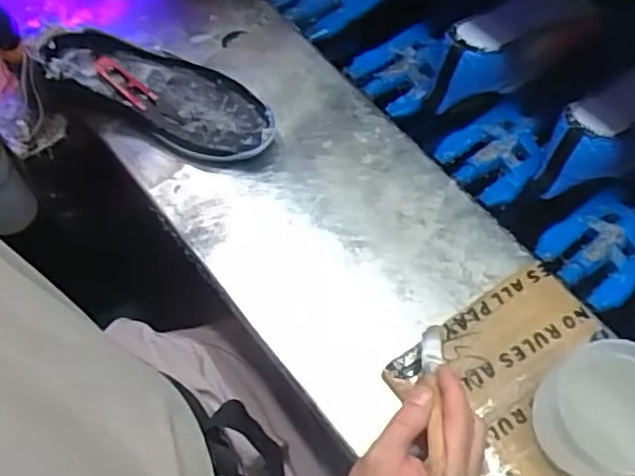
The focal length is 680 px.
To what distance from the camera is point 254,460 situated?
2.023 feet

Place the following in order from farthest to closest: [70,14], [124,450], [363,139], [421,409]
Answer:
[70,14]
[363,139]
[421,409]
[124,450]

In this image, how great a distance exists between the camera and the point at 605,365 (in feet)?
1.651

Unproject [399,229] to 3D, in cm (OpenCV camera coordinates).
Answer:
(7.6, -0.8, 62.3)

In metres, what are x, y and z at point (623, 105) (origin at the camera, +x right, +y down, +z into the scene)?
(0.298, -0.129, 0.659)

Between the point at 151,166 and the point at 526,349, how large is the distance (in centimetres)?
38.4

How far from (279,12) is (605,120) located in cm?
38.0

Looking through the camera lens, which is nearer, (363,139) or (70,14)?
(363,139)

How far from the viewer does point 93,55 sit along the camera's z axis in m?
0.682

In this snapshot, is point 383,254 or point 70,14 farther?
point 70,14

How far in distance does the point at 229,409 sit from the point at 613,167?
1.361 feet

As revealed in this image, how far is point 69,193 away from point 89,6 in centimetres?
22.0

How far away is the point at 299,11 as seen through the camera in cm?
79.4

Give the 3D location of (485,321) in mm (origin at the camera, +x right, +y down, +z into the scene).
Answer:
(143, 71, 576)

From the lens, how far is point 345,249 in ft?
2.039

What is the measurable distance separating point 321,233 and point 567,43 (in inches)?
13.32

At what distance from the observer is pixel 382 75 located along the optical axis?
0.754m

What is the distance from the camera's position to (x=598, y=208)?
68.0 cm

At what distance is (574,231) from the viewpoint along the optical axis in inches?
26.42

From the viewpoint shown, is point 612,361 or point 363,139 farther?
point 363,139

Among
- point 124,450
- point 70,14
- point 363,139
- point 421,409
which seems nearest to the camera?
point 124,450

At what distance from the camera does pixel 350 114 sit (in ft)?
2.246

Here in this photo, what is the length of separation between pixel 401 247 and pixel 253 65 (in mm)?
252
